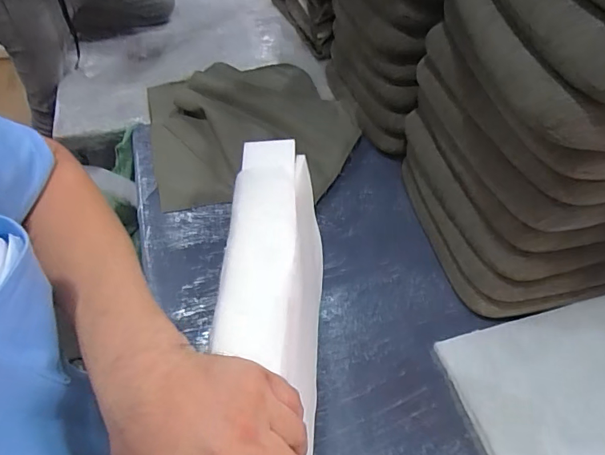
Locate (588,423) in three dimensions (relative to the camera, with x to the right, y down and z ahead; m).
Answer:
(0.482, 0.330, 0.751)

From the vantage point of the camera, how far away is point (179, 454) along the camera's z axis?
262 millimetres

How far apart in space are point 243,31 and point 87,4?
47.5 centimetres

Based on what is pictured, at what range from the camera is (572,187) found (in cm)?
62.1

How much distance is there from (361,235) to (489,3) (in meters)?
0.506

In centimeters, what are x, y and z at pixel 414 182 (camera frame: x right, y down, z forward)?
(25.0, -10.2, 99.8)

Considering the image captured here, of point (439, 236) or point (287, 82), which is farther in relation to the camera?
point (287, 82)

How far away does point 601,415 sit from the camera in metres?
0.757

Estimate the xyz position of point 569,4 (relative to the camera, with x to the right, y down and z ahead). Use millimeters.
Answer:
(298, -249, 497)

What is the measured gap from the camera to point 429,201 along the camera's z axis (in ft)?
3.077

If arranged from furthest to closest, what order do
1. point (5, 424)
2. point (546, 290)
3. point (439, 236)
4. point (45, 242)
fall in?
1. point (439, 236)
2. point (546, 290)
3. point (45, 242)
4. point (5, 424)

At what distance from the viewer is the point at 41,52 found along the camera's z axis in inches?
46.58

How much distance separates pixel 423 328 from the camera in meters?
0.845

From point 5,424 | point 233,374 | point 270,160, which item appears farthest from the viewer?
point 270,160

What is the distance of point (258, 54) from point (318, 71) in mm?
205

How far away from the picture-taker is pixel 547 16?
0.511m

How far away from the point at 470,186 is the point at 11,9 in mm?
1145

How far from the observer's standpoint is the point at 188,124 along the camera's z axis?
1.158 metres

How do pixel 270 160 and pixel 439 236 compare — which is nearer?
pixel 270 160

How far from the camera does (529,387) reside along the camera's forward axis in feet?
2.554

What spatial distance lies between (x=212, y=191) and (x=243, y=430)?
79.5cm

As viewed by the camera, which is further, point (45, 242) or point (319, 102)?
point (319, 102)

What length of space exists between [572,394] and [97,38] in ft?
5.064
